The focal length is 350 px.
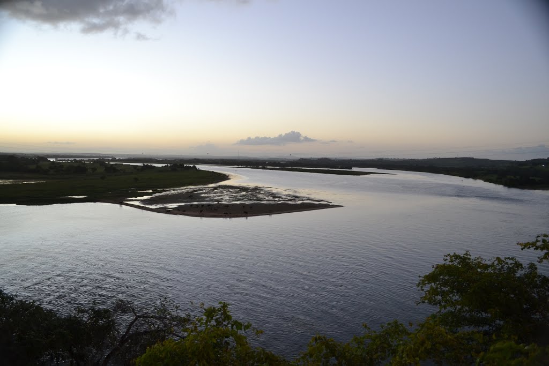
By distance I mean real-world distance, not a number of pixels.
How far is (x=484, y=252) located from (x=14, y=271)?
4246 centimetres

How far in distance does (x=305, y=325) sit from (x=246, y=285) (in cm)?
714

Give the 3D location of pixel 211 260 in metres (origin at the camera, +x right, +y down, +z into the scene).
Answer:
(-5.93, 7.27, 32.50)

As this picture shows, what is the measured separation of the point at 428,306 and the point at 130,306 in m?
19.3

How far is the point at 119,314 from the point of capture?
2048 cm

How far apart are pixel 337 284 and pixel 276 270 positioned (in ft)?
18.4

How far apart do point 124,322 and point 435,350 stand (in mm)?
16883

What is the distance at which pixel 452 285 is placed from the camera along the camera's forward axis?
579 inches

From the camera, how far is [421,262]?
31766 millimetres

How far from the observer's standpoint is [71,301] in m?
22.1

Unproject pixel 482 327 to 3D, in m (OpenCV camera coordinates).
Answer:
(10.76, 7.50, 17.89)

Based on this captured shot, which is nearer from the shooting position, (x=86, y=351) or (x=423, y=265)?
(x=86, y=351)

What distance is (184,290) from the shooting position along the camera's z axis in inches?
995

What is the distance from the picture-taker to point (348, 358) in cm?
1083

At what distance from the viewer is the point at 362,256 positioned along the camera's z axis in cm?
3366

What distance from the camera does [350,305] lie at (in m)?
23.1

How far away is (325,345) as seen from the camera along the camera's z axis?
1071 cm

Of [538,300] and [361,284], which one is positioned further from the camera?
[361,284]

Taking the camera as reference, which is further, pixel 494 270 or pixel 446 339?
pixel 494 270

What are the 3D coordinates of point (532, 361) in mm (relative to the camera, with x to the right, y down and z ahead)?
(5046, 3501, 6750)

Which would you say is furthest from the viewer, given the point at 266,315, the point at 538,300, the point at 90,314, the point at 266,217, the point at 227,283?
the point at 266,217

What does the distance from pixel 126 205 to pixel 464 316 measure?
60663 mm

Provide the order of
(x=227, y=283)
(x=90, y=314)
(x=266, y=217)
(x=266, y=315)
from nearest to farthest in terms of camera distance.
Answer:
1. (x=90, y=314)
2. (x=266, y=315)
3. (x=227, y=283)
4. (x=266, y=217)
